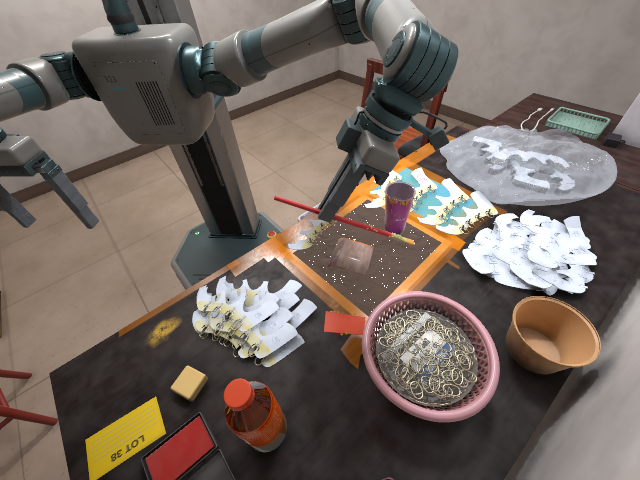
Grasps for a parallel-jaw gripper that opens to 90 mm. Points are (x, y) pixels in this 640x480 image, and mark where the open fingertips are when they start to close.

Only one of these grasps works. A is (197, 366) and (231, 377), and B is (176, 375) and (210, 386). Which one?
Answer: B

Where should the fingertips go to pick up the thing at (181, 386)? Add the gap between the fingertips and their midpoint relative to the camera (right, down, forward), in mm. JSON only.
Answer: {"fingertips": [[176, 377], [205, 391]], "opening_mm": 74, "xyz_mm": [-258, 288, 604]}

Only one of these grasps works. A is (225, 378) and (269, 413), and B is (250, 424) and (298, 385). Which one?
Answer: A

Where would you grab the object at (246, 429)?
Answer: [[220, 425], [269, 385]]

